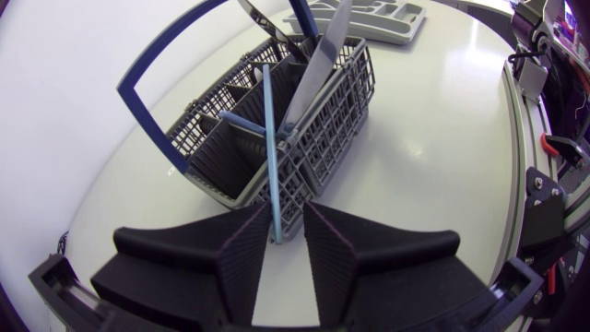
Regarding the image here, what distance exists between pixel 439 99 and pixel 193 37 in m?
0.761

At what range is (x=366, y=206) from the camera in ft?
0.699

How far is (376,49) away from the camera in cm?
38.5

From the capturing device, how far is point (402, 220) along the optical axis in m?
0.188

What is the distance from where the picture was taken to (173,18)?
0.539m

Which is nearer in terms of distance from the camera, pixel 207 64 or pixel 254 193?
pixel 254 193

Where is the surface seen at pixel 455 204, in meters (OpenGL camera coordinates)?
(0.190, -0.060, -0.171)

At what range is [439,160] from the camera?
8.22 inches

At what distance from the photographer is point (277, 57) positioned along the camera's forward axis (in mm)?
291

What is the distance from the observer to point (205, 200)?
29.1cm

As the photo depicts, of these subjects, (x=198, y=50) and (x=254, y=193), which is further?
(x=198, y=50)

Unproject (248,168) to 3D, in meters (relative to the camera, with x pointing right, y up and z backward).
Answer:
(-0.040, -0.019, -0.220)

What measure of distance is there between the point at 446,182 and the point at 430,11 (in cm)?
64.2

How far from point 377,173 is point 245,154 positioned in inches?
6.00

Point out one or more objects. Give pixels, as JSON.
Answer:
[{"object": "light blue utensil", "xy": [268, 147]}, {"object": "grey utensil", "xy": [317, 64]}]

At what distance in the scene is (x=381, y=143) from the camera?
0.830ft

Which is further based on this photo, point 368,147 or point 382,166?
point 368,147

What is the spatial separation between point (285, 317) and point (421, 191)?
20.2cm
